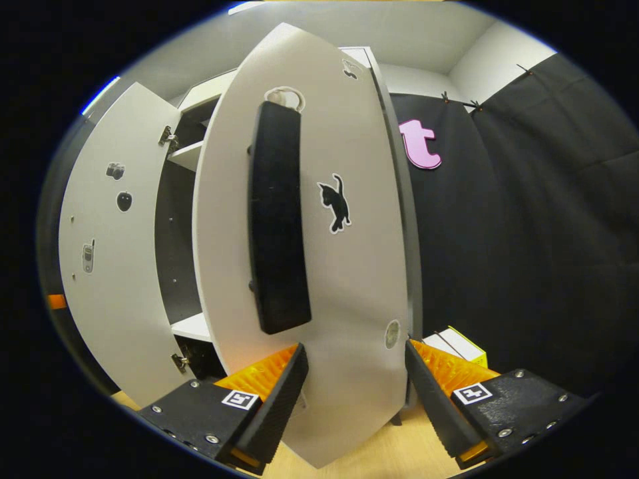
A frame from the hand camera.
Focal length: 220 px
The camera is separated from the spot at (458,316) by 654 mm.
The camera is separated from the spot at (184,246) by 520 mm.
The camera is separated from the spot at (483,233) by 674 mm.
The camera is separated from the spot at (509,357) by 535 mm.
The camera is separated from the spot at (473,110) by 805 mm.
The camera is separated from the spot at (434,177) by 736 mm.
